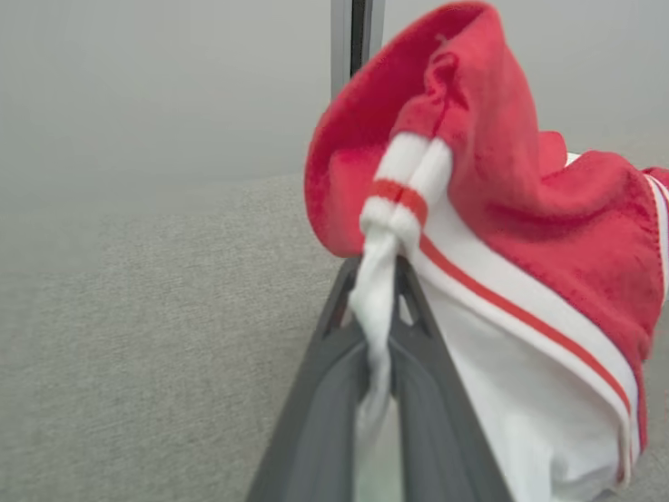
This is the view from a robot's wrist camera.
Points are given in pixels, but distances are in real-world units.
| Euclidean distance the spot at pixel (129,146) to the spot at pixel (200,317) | 0.445 m |
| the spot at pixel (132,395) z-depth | 0.191 m |
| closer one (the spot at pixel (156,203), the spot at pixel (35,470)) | The spot at pixel (35,470) |
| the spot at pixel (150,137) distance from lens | 0.592 m |
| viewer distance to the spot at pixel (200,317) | 0.227 m |
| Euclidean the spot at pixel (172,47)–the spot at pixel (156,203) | 0.304 m |
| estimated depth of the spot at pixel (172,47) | 0.542 m |
